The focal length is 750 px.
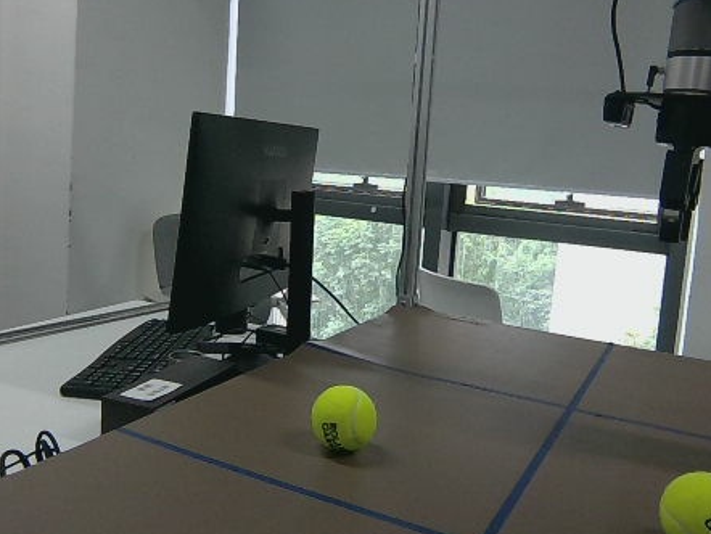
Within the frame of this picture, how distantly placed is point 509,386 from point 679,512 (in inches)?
16.71

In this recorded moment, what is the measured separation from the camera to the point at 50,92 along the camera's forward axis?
2313 millimetres

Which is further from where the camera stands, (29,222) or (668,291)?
(668,291)

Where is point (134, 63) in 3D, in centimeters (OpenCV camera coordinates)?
(-76.0, -69.9, 251.0)

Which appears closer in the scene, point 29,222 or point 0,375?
point 0,375

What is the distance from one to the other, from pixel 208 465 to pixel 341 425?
0.452 feet

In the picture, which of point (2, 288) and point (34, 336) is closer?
point (34, 336)

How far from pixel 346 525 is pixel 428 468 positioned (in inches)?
5.89

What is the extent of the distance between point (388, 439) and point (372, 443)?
0.023 m

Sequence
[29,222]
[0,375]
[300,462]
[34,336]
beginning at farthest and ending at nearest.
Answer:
1. [29,222]
2. [34,336]
3. [0,375]
4. [300,462]

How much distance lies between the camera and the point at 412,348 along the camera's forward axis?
1197mm

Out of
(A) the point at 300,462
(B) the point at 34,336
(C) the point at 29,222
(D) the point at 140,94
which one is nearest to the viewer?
(A) the point at 300,462

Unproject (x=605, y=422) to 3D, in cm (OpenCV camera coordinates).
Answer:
(30.9, 19.1, 94.6)

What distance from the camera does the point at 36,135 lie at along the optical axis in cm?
235.2

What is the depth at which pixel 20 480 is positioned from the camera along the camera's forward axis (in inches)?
26.47

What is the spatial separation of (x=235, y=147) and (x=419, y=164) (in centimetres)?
43.2

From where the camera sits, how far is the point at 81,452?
0.738 m

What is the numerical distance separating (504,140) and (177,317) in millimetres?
1897

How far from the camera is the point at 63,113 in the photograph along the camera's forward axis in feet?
7.564

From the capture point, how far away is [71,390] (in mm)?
1167

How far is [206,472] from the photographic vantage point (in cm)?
71.9

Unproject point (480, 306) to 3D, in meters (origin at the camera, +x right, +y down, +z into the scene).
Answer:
(0.370, 0.116, 2.239)

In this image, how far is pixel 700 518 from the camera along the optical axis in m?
0.615
